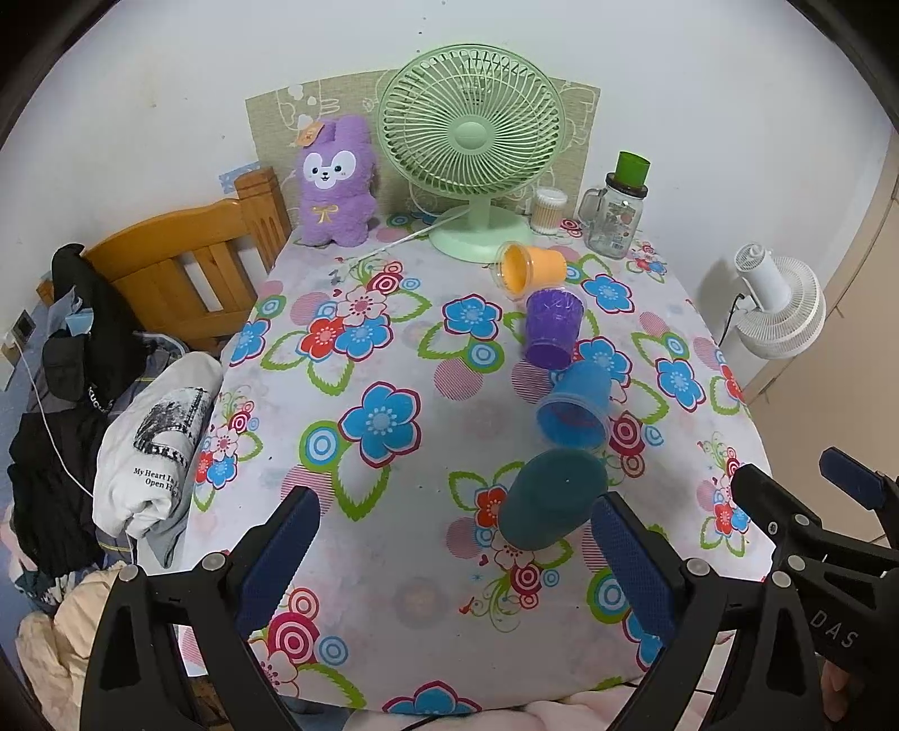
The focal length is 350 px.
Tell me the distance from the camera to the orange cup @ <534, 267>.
40.4 centimeters

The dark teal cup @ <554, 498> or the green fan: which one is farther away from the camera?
The green fan

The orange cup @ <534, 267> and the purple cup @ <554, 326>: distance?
10.0 centimeters

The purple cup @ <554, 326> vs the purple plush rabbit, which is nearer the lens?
The purple cup

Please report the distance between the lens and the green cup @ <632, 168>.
39.6 centimeters

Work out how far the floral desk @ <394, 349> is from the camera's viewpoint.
40.4 centimeters

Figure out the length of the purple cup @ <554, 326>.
9.3 centimeters

